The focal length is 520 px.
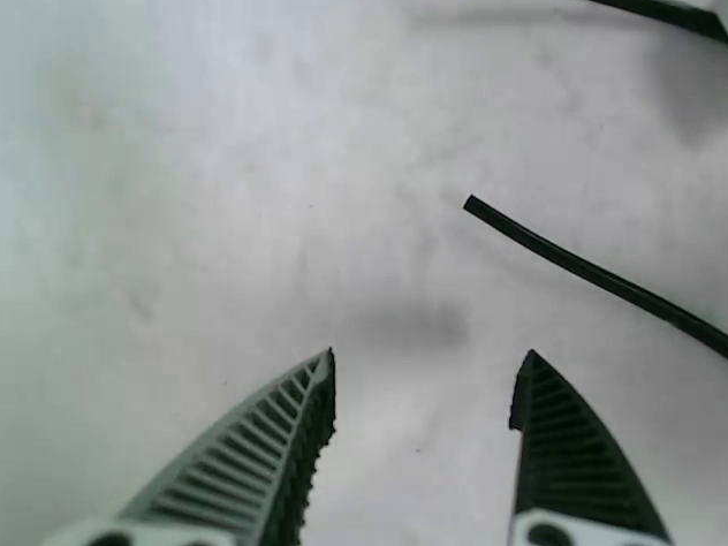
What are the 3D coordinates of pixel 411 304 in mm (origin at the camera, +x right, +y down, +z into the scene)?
(12, 8, 135)

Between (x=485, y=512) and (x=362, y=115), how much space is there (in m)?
0.107

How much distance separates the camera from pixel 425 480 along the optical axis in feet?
0.457

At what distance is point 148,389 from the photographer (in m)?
0.144

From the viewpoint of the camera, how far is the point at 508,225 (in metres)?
0.130

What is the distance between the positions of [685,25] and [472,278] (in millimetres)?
76

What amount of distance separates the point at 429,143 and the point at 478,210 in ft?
0.068

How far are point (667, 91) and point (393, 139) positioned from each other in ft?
0.213

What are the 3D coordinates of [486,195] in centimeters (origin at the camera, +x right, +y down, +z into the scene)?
(3.0, -1.9, 13.1)

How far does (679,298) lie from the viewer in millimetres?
129

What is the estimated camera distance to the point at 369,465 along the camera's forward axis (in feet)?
0.460

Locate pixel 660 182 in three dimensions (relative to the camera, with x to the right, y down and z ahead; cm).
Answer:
(7.0, -2.2, 12.6)

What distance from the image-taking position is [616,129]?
12.6cm

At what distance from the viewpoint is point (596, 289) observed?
0.130 metres

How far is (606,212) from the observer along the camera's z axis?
0.128 m

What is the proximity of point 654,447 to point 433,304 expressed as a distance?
65mm

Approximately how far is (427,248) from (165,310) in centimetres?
7.3

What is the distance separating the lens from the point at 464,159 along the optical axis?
0.130 metres
